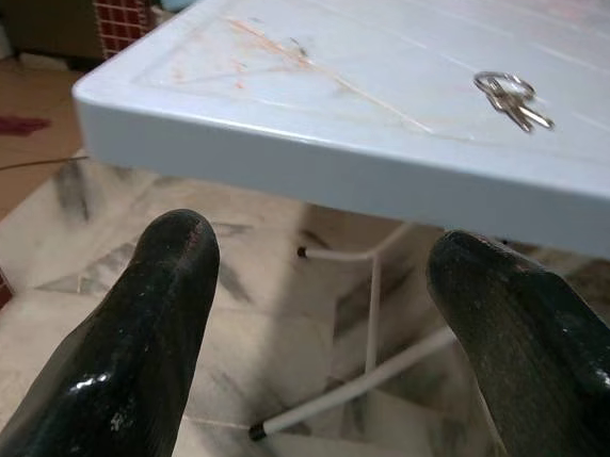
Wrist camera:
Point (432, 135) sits 248 mm from the camera.
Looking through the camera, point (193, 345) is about 84 mm away.
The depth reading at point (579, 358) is 61 mm.
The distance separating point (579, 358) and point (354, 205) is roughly 190 mm.
